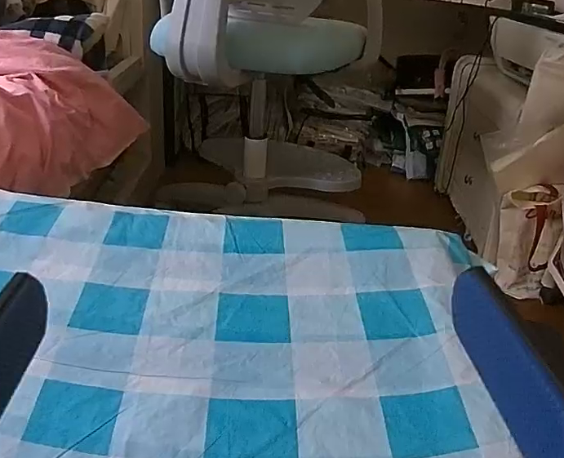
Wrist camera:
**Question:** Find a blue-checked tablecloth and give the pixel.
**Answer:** (249,405)

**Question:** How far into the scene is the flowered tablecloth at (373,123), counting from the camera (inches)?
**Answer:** No flowered tablecloth in view, so I can't say.

